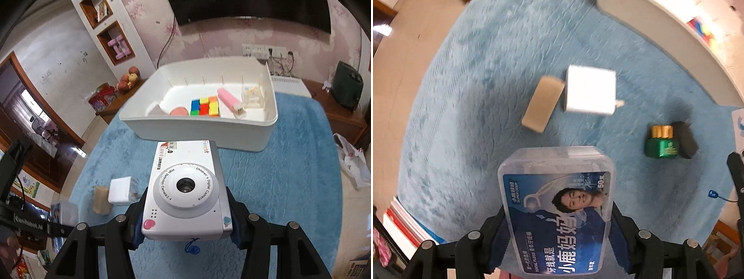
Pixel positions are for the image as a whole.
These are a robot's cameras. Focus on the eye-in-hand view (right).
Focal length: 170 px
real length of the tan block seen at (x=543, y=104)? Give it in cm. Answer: About 6.0 cm.
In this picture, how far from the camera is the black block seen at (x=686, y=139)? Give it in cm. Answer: About 19.5 cm.
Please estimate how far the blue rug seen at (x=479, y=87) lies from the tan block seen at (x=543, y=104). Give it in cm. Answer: About 9.8 cm.
